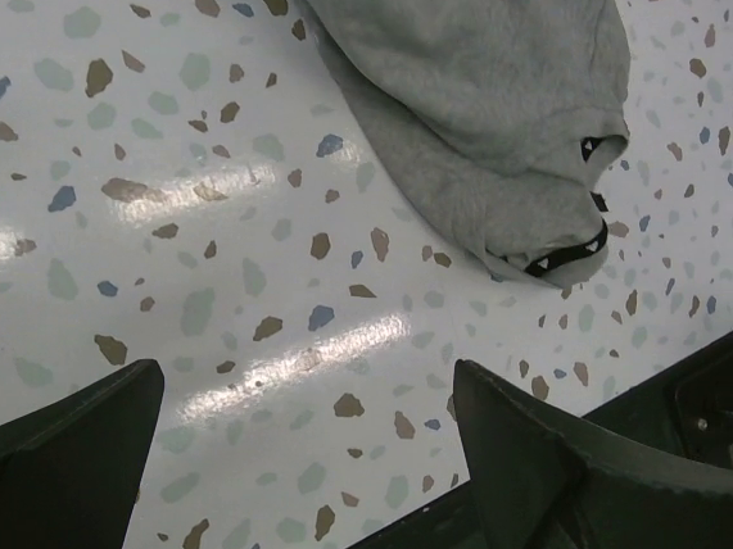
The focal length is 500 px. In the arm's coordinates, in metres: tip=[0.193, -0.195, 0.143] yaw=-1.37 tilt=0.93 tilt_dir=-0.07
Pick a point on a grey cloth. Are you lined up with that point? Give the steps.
Grey cloth: at (476, 81)
Going straight down, the gripper lands at: (230, 339)
Error right in the image ≈ 0.142 m
Error up in the image ≈ 0.157 m
Image right, in the arm's axes = (cos(yaw), sin(yaw)) = (cos(-1.37), sin(-1.37)) = (0.199, -0.980)
Image up, in the arm's axes = (-sin(yaw), cos(yaw)) = (0.980, 0.199)
Move = error right · image right + error up · image up = 0.142 · (0.199, -0.980) + 0.157 · (0.980, 0.199) = (0.182, -0.108) m
New position = tip + move = (0.193, -0.195) + (0.182, -0.108) = (0.375, -0.303) m
Length of the move = √(0.182² + (-0.108)²) = 0.212 m
Lined up (within 0.02 m)? 0.212 ≥ 0.02, so no
